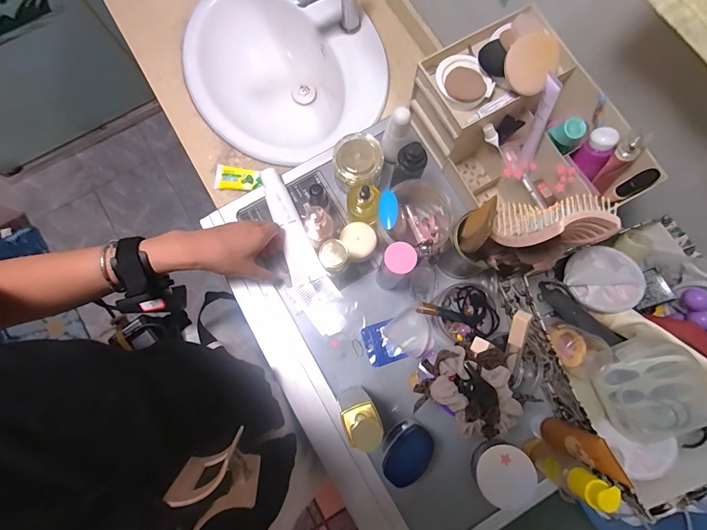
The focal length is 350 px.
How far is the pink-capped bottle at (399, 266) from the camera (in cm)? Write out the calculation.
Opposite edges: (411, 245), (378, 285)
Real span ≈ 6.7 cm
Span in the image = √((411 - 378)² + (285 - 245)²) = 52 px
Distance from the camera = focal length × real span / span in the image = 350 × 6.7 / 52 = 45.1 cm
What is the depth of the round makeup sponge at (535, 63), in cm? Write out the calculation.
Opposite edges: (531, 31), (531, 96)
Real span ≈ 7.9 cm
Span in the image = 96 - 31 = 65 px
Distance from the camera = focal length × real span / span in the image = 350 × 7.9 / 65 = 42.5 cm
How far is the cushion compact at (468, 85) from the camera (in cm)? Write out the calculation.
Opposite edges: (445, 58), (479, 104)
Real span ≈ 7.5 cm
Span in the image = √((479 - 445)² + (104 - 58)²) = 57 px
Distance from the camera = focal length × real span / span in the image = 350 × 7.5 / 57 = 46.1 cm
